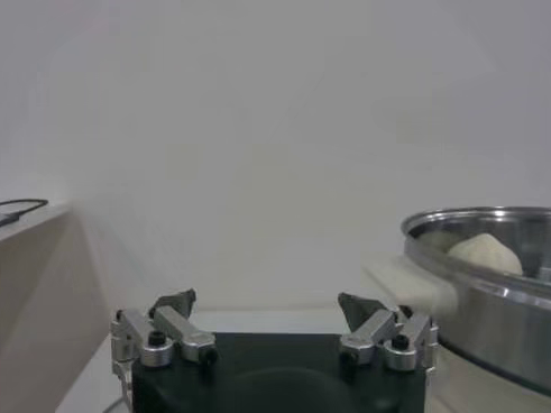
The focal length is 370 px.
> How far does the steamer wall @ <522, 297> lie from the point of view of this shot? Tell me briefly.
Roughly 9.6 inches from the viewpoint.
> Which of the point at <446, 284> and the point at <117, 148> is the camera farther from? Answer in a sentence.
The point at <117, 148> is deeper.
> whats closer to the camera the point at <106, 361> or the point at <499, 91>
Answer in a sentence.
The point at <106, 361> is nearer.
> camera to the point at <244, 276> distance pls
Answer in a sentence.
That's 26.2 inches.
